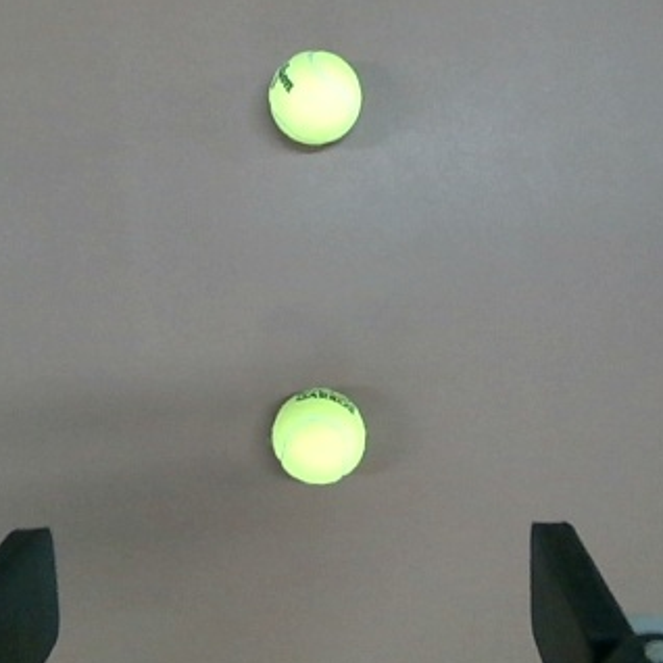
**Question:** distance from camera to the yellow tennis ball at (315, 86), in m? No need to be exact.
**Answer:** 0.56 meters.

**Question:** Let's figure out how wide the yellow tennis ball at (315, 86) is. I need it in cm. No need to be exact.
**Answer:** 7 centimeters.

